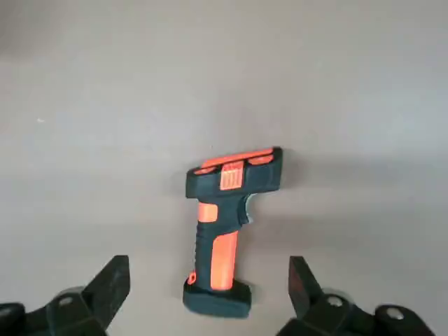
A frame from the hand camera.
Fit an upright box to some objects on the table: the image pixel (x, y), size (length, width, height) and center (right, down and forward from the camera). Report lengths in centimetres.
1. black orange toy drill: [222, 187]; [19.1, 8.9, 7.1]; [-0.1, 6.7, 29.9] cm

